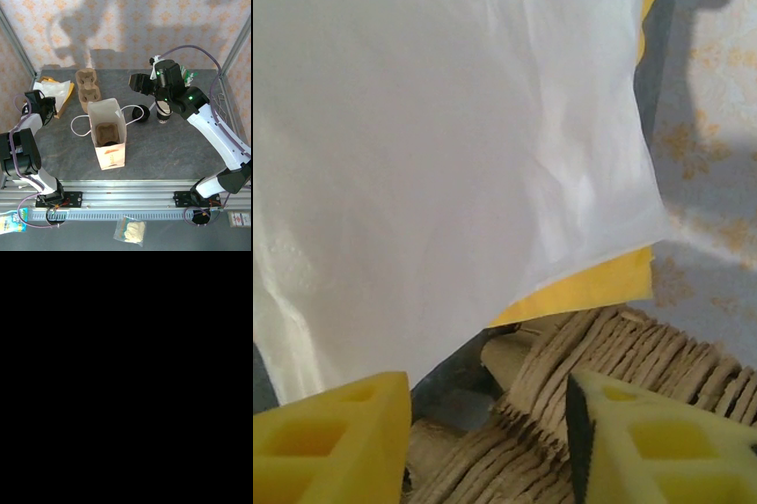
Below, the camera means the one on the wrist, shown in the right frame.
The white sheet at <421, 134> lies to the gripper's left.
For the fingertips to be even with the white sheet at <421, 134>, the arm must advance 0.049 metres.
